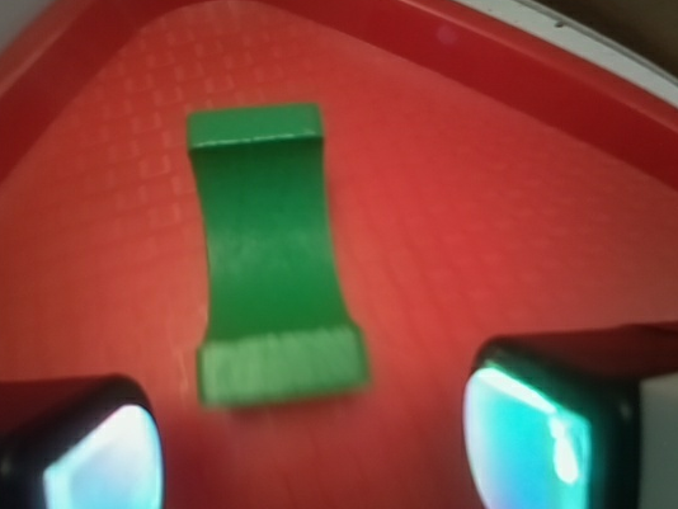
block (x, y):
(269, 272)
